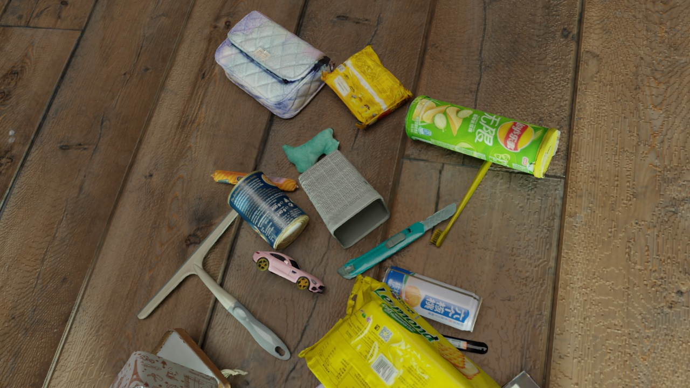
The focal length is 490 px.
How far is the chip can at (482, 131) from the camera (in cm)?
73.8
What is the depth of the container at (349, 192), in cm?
75.6
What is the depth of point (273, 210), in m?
0.738
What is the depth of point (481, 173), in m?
0.744
